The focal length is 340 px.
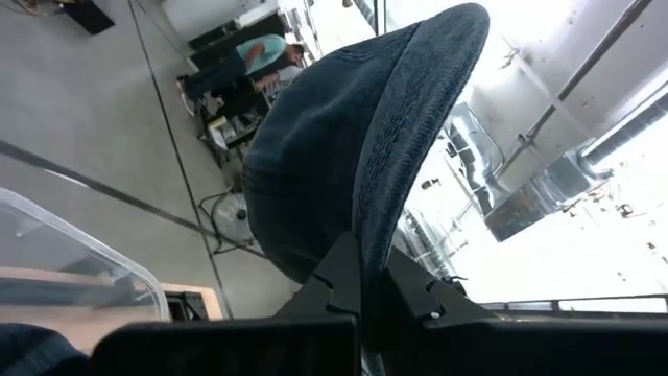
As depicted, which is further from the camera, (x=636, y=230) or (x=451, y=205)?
(x=451, y=205)

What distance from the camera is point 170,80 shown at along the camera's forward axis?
4.105 m

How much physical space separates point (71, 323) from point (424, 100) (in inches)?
18.89

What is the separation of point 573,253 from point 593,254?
0.169 m

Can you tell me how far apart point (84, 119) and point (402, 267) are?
2.722 meters

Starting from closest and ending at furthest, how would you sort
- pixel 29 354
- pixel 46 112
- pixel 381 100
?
pixel 381 100
pixel 29 354
pixel 46 112

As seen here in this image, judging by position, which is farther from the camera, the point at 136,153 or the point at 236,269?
the point at 236,269

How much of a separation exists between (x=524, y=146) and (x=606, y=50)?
1.160 metres

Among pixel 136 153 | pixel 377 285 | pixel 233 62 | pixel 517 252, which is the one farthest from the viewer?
pixel 233 62

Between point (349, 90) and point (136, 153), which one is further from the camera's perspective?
point (136, 153)

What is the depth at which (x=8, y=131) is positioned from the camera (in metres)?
1.593

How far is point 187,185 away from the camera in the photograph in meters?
3.113

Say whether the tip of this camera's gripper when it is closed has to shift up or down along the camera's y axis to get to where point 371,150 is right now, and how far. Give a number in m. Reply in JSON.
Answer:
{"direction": "up", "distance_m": 0.032}

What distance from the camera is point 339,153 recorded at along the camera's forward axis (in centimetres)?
13.4

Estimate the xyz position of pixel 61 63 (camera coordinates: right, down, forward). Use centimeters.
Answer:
(-184.0, -85.5, 222.9)

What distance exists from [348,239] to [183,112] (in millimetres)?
4331

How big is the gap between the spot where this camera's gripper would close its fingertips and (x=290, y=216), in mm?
49

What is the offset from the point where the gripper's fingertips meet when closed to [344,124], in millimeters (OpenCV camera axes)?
(-7, -45, 21)

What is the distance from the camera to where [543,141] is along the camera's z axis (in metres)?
2.707

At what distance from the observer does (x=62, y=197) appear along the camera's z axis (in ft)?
5.559

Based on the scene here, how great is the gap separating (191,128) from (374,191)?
422.3 cm

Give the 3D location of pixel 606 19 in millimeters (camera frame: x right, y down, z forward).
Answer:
(1458, -928, 1804)

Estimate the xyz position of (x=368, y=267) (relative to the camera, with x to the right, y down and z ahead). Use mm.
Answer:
(8, 20, 89)

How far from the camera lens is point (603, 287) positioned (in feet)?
7.575

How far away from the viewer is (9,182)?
1465mm

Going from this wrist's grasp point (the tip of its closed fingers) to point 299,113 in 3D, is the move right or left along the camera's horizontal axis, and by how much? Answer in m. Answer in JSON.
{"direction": "left", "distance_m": 0.026}

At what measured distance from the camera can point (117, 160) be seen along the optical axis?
230.9cm
